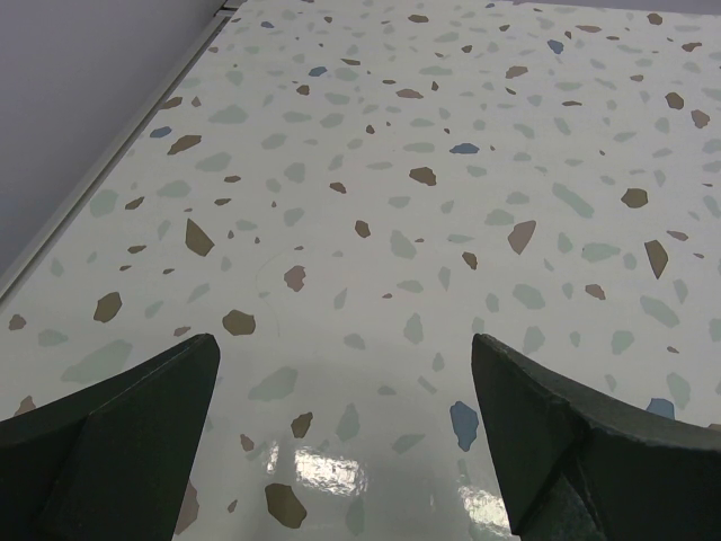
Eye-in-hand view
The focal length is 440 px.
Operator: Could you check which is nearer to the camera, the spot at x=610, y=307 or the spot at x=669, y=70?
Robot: spot at x=610, y=307
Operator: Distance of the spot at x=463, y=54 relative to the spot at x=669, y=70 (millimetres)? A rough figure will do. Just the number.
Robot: 160
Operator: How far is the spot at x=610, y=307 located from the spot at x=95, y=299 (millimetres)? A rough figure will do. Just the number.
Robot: 278
